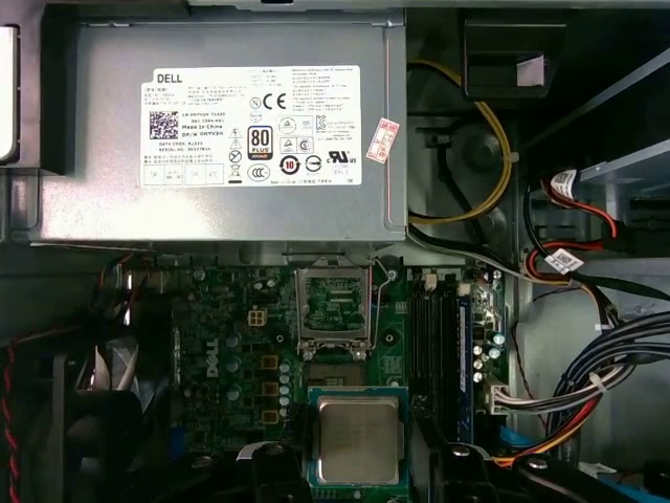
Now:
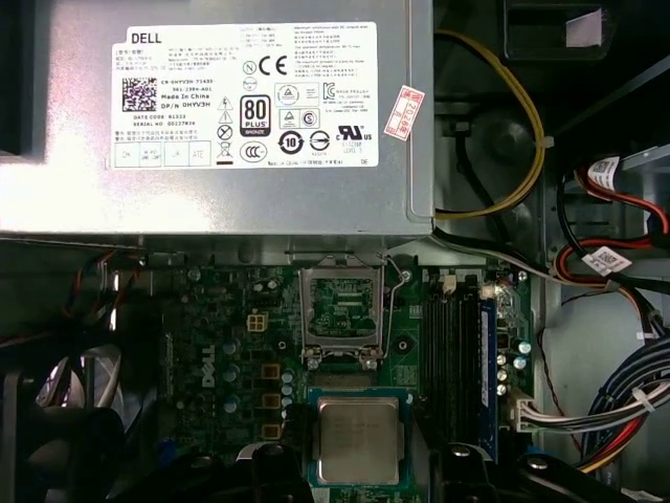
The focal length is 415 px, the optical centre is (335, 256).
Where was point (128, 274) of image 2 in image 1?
[141, 274]
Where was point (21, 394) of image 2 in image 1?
[67, 374]
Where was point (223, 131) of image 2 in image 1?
[234, 155]
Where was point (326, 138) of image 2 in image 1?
[318, 161]
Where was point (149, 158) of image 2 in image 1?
[172, 178]
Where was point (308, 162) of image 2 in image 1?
[303, 181]
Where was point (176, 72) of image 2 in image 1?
[194, 107]
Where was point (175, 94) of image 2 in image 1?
[193, 125]
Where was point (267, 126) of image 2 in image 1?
[270, 151]
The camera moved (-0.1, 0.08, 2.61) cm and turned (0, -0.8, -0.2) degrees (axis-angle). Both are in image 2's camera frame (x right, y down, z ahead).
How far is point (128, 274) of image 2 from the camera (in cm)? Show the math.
In image 1: (141, 274)
Lens distortion: small
Without the rotation = (141, 274) rotated by (0, 0.8, 0.2) degrees = (148, 273)
Parallax in x = 148 - 128 = 20 px
Pixels from centre = 148 - 335 = -187 px
Depth = (focal length * move right - pixels from centre * move ahead) / parallax = (415 * (-0.1) - (-187) * 2.61) / 20 = (-41.5 - (-488.07)) / 20 = 446.57 / 20 = 22.3 cm
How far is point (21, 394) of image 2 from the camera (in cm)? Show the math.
In image 1: (67, 374)
Lens distortion: small
Without the rotation = (67, 374) rotated by (0, 0.8, 0.2) degrees = (75, 372)
Parallax in x = 75 - 21 = 54 px
Pixels from centre = 75 - 335 = -260 px
Depth = (focal length * move right - pixels from centre * move ahead) / parallax = (415 * (-0.1) - (-260) * 2.61) / 54 = (-41.5 - (-678.6)) / 54 = 637.1 / 54 = 11.8 cm
